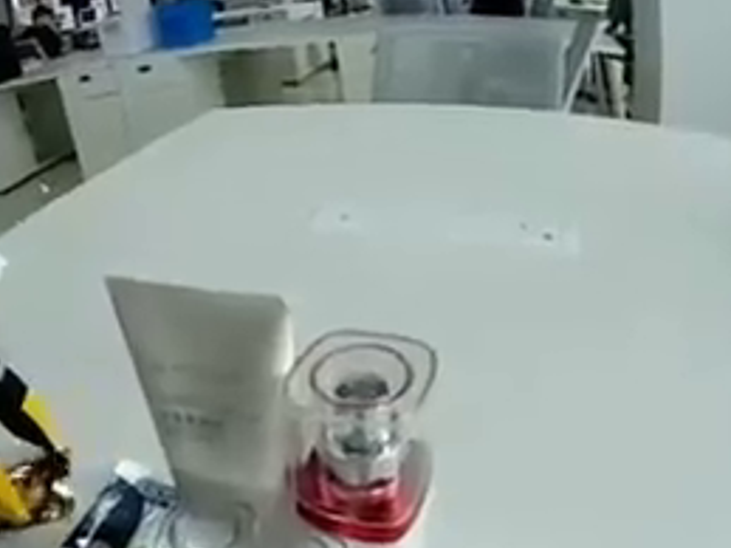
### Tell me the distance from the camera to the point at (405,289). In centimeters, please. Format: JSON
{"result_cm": 51.9}

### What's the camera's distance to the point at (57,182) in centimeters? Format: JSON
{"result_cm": 328.0}

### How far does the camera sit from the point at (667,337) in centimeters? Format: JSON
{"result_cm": 44.4}

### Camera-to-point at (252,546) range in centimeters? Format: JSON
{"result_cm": 16.0}

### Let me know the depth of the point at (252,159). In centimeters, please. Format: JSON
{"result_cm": 88.2}

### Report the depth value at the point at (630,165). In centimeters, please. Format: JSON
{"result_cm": 80.5}

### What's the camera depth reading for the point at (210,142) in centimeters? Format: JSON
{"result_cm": 100.8}

